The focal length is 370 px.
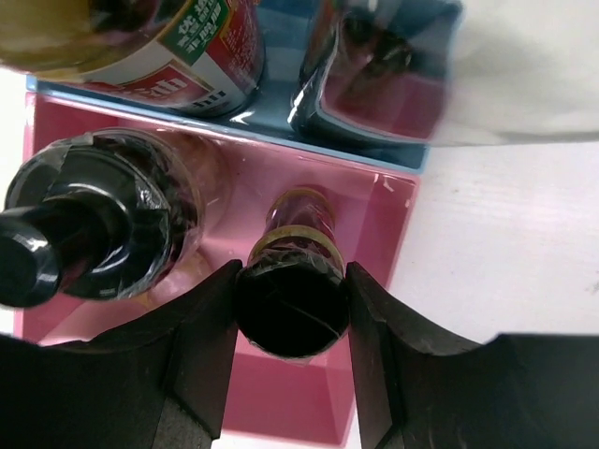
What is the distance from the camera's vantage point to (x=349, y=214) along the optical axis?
0.776 feet

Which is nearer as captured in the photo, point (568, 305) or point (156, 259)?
point (156, 259)

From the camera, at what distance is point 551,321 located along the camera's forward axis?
269mm

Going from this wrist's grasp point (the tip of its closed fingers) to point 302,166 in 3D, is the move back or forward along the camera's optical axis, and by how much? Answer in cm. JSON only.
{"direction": "forward", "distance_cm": 7.9}

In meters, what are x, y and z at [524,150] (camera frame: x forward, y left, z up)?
(0.238, -0.142, 0.047)

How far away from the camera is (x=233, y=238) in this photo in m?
0.236

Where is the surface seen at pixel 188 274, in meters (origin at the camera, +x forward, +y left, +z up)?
(0.237, 0.077, -0.034)

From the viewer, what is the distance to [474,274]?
0.840 feet

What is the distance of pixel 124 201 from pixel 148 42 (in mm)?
59

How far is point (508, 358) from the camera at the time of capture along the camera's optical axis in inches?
1.30

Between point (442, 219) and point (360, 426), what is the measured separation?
0.174 m

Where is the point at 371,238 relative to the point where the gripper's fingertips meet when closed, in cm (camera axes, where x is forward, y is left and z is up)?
(6.7, -4.3, 0.9)

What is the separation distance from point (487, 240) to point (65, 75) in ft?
0.825

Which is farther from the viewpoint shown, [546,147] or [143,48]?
[546,147]

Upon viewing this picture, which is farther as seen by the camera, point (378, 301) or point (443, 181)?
point (443, 181)

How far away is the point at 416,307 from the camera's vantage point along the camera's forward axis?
25.9 cm

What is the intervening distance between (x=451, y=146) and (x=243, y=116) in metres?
0.132

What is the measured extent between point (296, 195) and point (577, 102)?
0.192 meters

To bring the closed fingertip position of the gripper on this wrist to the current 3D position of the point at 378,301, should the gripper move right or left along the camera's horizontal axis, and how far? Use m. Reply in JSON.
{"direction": "right", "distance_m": 0.025}

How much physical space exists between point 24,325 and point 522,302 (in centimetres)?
30.2

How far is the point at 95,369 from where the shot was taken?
48 millimetres

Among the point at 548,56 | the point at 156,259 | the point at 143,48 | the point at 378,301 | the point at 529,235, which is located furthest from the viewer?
the point at 529,235

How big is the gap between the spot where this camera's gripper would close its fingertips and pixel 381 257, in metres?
0.060

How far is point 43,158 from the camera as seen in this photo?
11.3cm

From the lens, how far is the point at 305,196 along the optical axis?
8.27 inches

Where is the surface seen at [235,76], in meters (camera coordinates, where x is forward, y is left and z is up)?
(0.138, 0.027, 0.055)

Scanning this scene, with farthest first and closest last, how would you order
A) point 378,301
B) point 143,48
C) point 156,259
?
point 156,259 → point 378,301 → point 143,48
